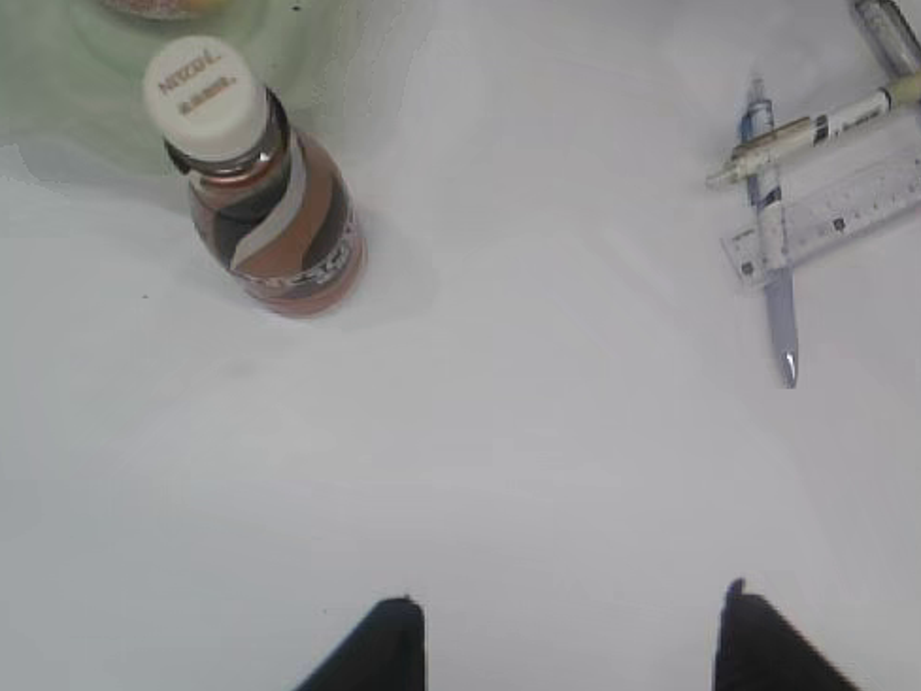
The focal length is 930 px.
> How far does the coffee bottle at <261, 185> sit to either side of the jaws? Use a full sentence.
The side-to-side move that centers the gripper on the coffee bottle at <261, 185> is 3.8 inches to the left.
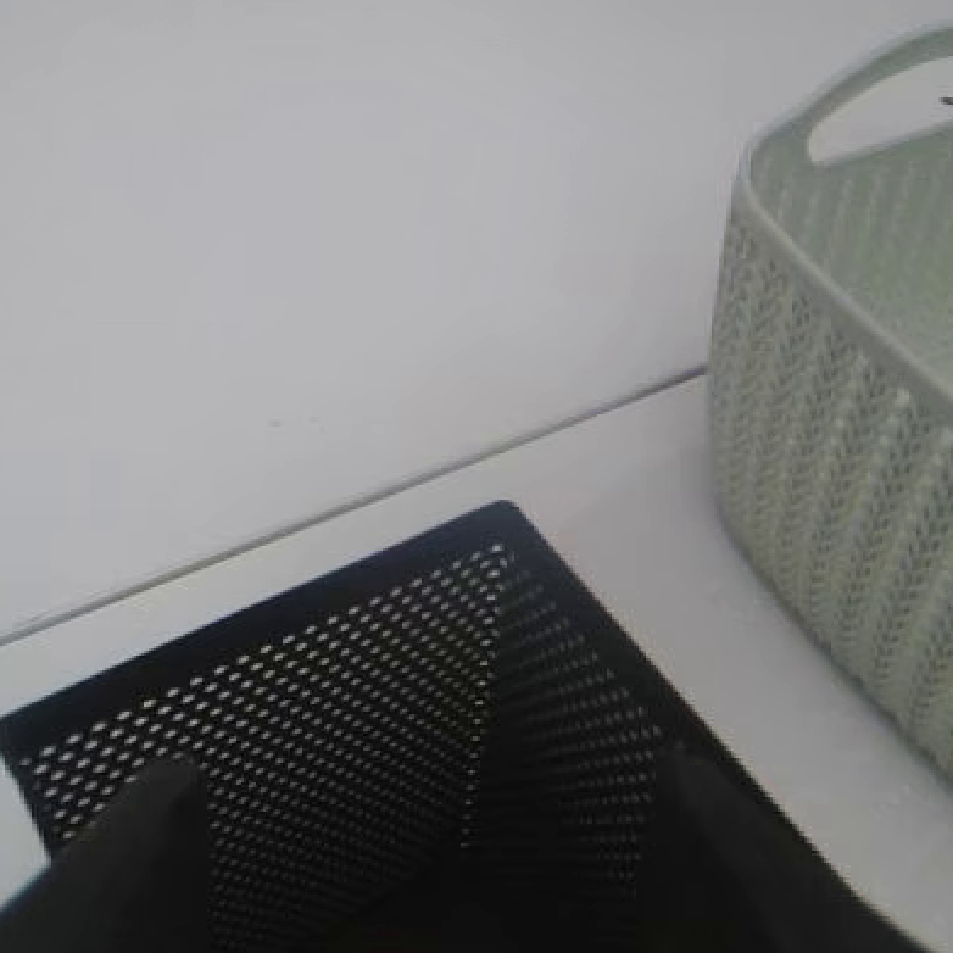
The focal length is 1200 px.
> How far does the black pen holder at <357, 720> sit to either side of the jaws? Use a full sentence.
The side-to-side move that centers the gripper on the black pen holder at <357, 720> is 0.4 inches to the left.
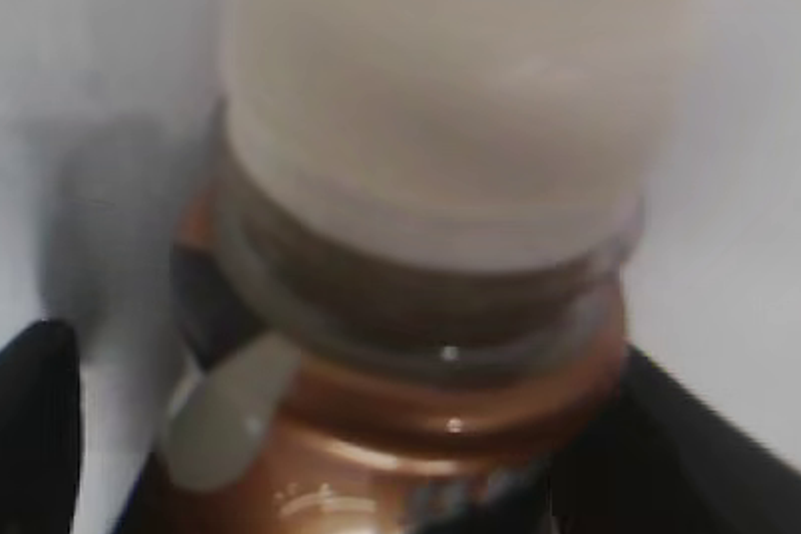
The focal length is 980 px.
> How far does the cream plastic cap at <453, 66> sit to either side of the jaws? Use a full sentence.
The side-to-side move that centers the gripper on the cream plastic cap at <453, 66> is 0.5 inches to the right.
